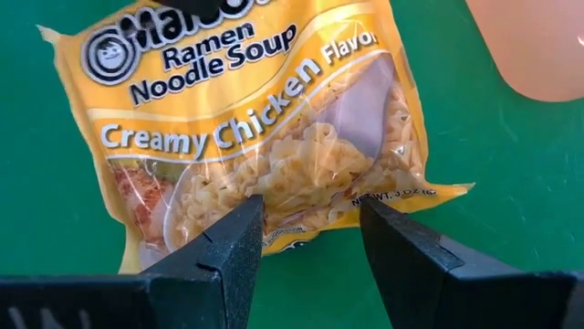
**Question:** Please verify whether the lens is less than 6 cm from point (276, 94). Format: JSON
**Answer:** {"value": false}

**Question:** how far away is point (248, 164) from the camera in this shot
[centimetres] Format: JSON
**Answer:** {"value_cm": 11.2}

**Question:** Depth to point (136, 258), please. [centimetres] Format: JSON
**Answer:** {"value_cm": 11.9}

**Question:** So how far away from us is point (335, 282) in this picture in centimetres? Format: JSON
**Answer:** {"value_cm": 10.9}

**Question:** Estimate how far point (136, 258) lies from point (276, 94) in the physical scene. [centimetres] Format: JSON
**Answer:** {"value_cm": 8.6}

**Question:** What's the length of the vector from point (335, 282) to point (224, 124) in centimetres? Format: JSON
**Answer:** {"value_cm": 7.3}

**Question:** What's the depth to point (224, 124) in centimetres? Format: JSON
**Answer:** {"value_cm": 11.5}

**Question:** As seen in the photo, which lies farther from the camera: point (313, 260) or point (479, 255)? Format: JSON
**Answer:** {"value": "point (313, 260)"}

